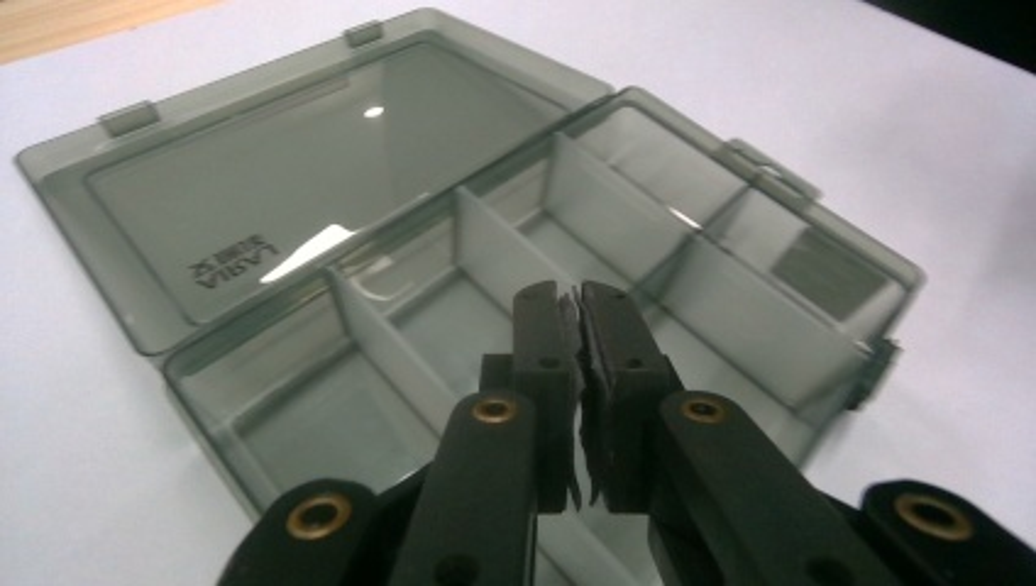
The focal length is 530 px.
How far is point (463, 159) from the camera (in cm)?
23.9
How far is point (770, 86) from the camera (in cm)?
30.5
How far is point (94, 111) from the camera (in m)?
0.234
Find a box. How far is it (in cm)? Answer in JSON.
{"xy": [313, 213], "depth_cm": 21.1}
